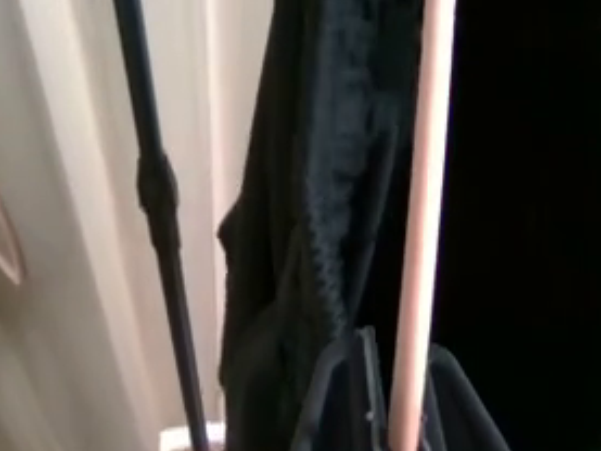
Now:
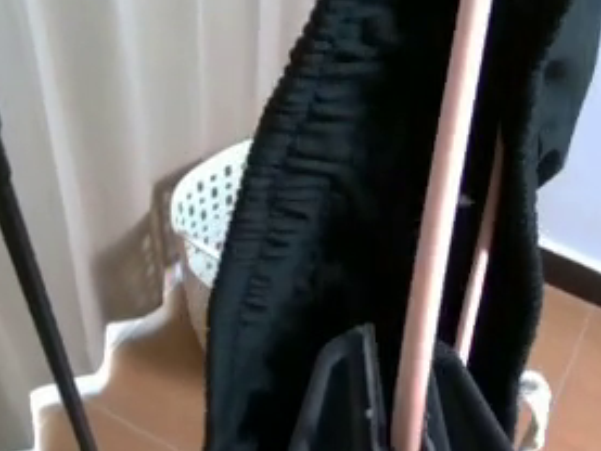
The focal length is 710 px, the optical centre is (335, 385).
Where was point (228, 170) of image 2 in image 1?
hidden
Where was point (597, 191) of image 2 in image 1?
out of view
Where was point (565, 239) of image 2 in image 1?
out of view
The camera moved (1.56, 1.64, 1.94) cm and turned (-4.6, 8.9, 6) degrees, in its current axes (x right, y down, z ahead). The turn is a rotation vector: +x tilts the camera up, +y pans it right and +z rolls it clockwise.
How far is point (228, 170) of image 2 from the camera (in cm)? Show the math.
Match in image 1: hidden, so can't triangulate
Estimated depth ≈ 133.8 cm
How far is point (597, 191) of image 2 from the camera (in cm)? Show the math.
Match in image 1: out of view, so can't triangulate
Estimated depth ≈ 142.6 cm
